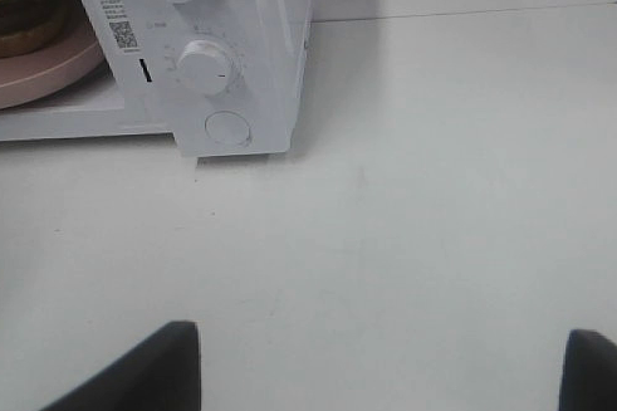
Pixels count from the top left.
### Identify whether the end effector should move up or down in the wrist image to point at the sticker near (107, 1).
up

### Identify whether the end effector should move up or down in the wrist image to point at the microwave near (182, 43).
up

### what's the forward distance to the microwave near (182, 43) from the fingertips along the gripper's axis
35.7 cm

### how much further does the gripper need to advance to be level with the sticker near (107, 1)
34.5 cm

